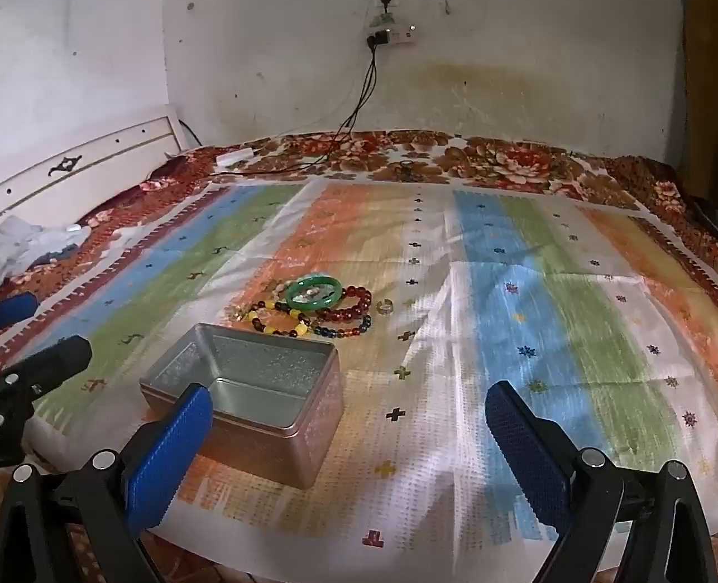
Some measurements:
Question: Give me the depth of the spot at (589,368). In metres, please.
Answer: 0.305 m

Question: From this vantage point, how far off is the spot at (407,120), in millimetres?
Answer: 1081 mm

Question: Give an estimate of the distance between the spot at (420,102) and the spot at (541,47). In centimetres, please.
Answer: 49.7 cm

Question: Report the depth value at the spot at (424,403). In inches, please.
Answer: 10.9 in

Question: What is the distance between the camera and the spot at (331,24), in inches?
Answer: 36.7 in

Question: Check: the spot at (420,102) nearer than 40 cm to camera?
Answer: No

